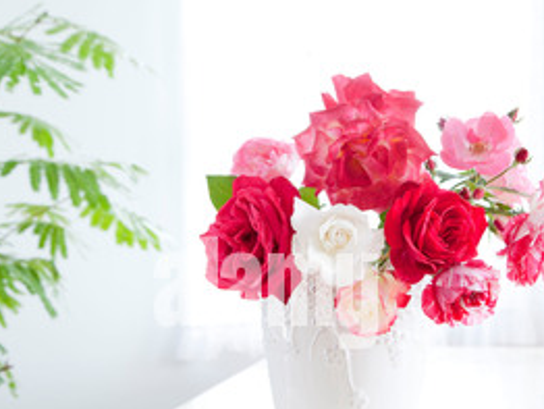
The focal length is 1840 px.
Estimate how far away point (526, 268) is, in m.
1.412
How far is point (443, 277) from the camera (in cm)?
137.0
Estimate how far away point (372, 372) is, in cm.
144.1
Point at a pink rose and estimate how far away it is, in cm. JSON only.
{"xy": [364, 144], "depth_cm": 137.8}
